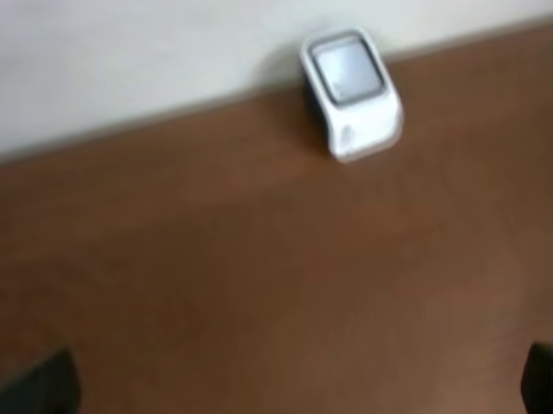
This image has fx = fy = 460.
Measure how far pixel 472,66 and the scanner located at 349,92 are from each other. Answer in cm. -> 24.0 cm
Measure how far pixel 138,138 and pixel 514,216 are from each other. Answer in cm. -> 46.0 cm
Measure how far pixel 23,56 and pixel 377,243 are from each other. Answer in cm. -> 41.3 cm
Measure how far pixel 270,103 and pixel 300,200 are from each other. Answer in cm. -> 15.3 cm
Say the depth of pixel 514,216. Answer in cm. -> 50.7 cm
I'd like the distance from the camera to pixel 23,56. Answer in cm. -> 46.8 cm
